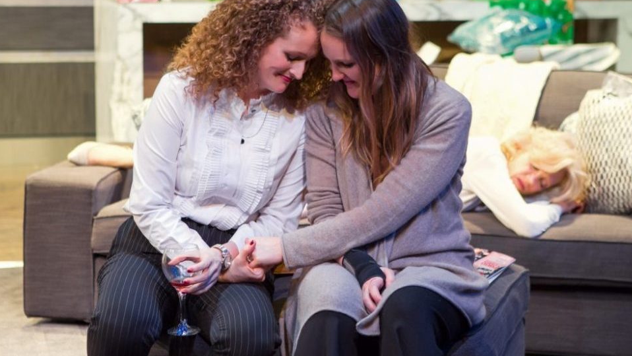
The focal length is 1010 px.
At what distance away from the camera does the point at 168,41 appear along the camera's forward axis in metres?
4.72

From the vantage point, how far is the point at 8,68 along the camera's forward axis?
568 cm

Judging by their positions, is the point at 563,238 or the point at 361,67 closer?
the point at 361,67

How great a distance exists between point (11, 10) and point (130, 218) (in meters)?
3.41

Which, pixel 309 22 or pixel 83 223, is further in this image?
pixel 83 223

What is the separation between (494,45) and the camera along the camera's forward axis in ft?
13.5

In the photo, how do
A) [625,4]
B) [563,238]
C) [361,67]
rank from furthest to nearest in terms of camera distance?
[625,4] > [563,238] > [361,67]

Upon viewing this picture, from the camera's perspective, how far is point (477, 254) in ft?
8.82

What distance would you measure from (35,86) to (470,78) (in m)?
3.05

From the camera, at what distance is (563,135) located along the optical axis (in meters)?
3.20

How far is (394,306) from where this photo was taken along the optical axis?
2.08m

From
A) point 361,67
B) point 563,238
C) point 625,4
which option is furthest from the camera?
point 625,4

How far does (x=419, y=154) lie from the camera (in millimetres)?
2287

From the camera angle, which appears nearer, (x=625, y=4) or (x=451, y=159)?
(x=451, y=159)

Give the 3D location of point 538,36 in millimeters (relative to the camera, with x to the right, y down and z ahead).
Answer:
(919, -583, 4147)

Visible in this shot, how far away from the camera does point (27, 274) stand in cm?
325

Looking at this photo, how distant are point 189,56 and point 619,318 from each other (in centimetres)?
153

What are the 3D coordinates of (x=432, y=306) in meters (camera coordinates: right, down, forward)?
(0.25, 0.27, 2.12)

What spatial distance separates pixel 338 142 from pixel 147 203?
18.6 inches

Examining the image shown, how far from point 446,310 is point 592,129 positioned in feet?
4.27

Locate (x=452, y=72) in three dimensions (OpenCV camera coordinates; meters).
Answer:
(0.50, -0.38, 3.65)

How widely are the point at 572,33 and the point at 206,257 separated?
297 centimetres

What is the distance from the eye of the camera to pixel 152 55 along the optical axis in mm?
4745
